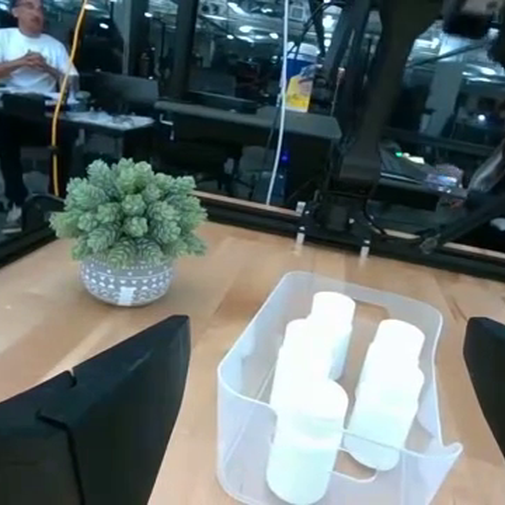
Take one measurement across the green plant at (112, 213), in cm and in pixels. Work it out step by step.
Real size ≈ 14.4 cm
Opposite edges: (54, 213), (205, 213)
Apparent size = 205 - 54 = 151 px
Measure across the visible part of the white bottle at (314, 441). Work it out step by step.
Real size ≈ 3.6 cm
Opposite edges: (275, 433), (338, 447)
Apparent size = √((338 - 275)² + (447 - 433)²) = 65 px
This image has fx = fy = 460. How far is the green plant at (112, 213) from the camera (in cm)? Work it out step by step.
Depth = focal length · real size / apparent size = 460 · 14.4 / 151 = 43.9 cm
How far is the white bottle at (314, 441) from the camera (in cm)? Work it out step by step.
Depth = focal length · real size / apparent size = 460 · 3.6 / 65 = 25.5 cm
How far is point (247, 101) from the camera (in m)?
1.240
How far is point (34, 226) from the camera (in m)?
0.639
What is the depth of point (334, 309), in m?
0.351
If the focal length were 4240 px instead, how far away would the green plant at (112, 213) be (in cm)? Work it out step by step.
Depth = focal length · real size / apparent size = 4240 · 14.4 / 151 = 404.3 cm
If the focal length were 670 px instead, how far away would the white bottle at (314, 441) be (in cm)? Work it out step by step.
Depth = focal length · real size / apparent size = 670 · 3.6 / 65 = 37.1 cm
